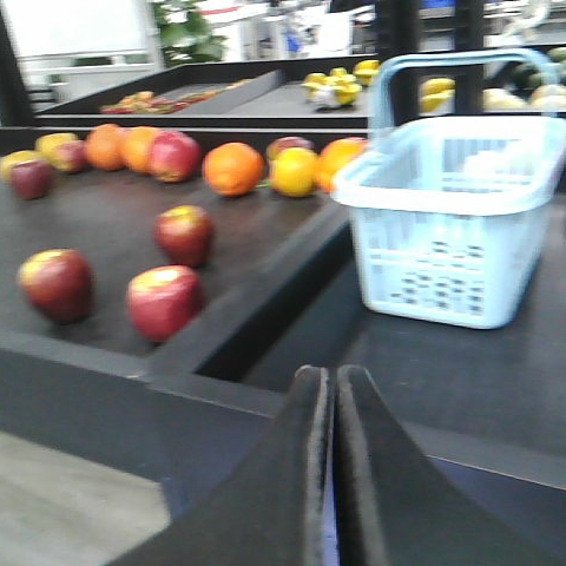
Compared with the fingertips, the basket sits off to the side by 0.136 metres right.
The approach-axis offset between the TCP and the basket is 0.400 metres.
